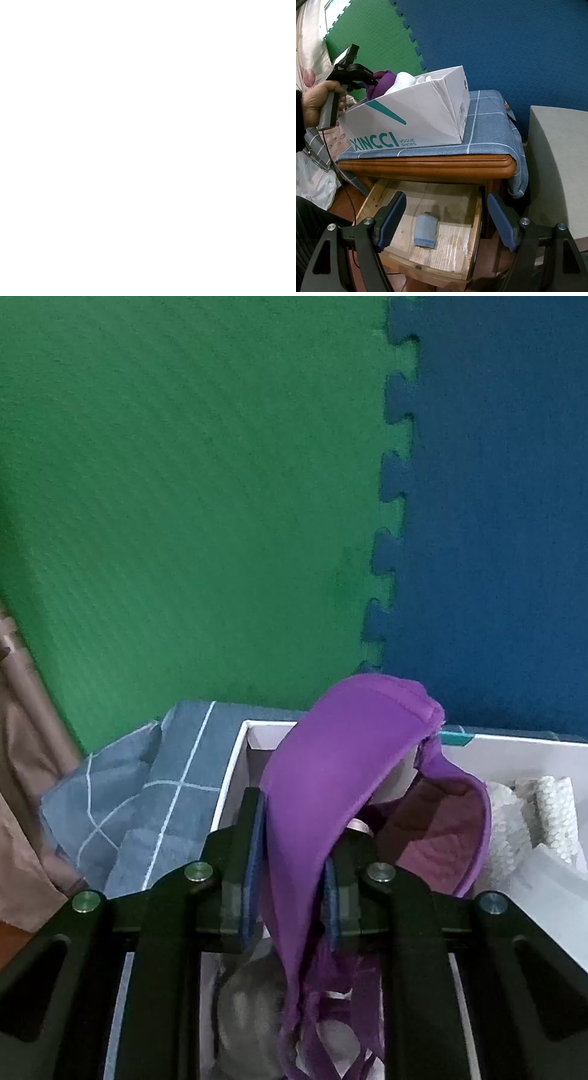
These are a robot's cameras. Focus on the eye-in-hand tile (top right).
<question>I'd like to know how much farther the drawer at (423, 227) is than the white shoebox at (413, 114) from where the camera is.</question>
<answer>9.3 cm</answer>
<question>Quick one: depth of point (501, 258)?</question>
<answer>36.5 cm</answer>
<question>Checking: how far is point (371, 206) from my camera right now?</question>
<answer>39.4 cm</answer>
<question>Estimate how far the white shoebox at (413, 114) lies from point (376, 90) in the physical scene.</question>
<answer>18.0 cm</answer>
<question>What is the distance between the camera and point (368, 190)?</question>
<answer>44.4 cm</answer>
